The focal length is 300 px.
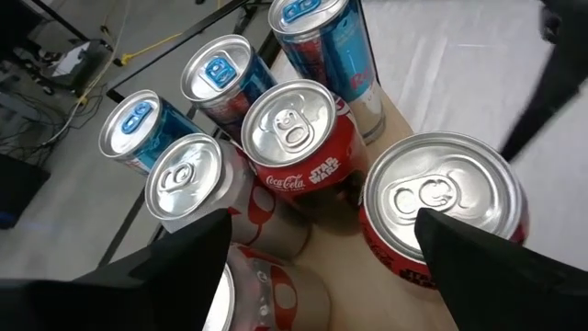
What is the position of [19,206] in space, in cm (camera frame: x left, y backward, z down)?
(200.5, -213.3, 27.5)

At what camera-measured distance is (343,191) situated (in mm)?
166

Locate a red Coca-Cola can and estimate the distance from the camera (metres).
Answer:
(296,138), 0.145 metres

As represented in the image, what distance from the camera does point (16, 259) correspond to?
1.899m

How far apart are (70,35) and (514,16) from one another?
12.407 ft

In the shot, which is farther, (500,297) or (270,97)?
(270,97)

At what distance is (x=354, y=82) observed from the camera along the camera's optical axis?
0.199m

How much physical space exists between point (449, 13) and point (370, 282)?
31.3cm

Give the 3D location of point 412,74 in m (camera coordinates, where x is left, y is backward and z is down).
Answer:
(-0.128, -0.324, -0.103)

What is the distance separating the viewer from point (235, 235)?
169 millimetres

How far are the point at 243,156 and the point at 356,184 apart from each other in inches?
2.63

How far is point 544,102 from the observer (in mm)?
123

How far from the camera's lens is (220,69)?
6.91 inches

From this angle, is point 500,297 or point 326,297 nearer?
point 500,297

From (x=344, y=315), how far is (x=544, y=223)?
6.58 inches

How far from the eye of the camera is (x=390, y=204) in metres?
0.119

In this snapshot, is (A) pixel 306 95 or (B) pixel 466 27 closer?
(A) pixel 306 95

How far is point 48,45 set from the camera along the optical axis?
301.6 centimetres
